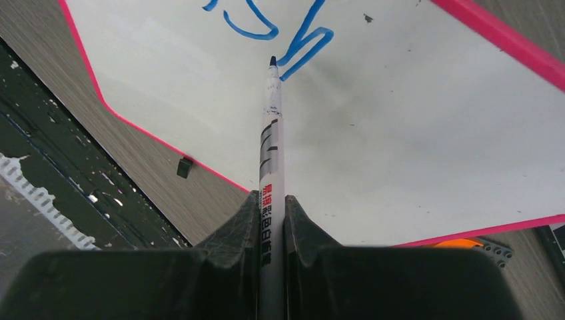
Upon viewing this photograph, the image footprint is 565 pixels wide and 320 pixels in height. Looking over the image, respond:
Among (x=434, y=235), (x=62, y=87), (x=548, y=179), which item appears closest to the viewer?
(x=548, y=179)

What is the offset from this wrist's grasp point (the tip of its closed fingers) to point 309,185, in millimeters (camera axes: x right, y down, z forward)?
(31, 2, 118)

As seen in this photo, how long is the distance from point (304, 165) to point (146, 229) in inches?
10.47

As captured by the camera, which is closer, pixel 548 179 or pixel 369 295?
pixel 369 295

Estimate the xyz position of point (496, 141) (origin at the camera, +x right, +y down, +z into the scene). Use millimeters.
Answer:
(107, -11, 139)

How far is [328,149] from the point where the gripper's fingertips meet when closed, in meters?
0.076

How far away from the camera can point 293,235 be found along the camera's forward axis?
0.089 metres

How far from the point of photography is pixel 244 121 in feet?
0.756

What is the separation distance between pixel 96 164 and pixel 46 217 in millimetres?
110

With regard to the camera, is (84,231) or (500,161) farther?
(84,231)

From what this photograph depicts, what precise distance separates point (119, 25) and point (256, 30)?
0.377 ft

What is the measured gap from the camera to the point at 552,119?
0.119 metres

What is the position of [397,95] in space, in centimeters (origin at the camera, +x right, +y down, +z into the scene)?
(6.0, -3.5, 14.5)

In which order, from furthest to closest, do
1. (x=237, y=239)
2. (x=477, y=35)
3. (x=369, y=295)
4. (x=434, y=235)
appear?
1. (x=434, y=235)
2. (x=477, y=35)
3. (x=237, y=239)
4. (x=369, y=295)

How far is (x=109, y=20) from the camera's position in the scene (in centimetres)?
20.1

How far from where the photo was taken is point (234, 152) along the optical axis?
286 mm

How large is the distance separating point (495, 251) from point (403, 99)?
357 mm

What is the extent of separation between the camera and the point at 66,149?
0.361m

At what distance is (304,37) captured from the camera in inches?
5.61

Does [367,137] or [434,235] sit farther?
[434,235]

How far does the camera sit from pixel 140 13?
0.181 metres

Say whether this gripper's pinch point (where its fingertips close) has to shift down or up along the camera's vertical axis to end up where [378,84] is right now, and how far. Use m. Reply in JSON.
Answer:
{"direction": "up", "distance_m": 0.058}

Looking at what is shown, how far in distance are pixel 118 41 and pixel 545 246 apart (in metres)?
0.541

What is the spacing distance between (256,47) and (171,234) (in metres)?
0.313

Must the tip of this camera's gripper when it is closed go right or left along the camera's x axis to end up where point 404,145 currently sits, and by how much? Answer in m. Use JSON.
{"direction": "right", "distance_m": 0.077}

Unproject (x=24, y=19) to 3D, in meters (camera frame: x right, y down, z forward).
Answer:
(-0.284, -0.161, 0.319)

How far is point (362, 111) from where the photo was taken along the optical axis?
16.5 cm
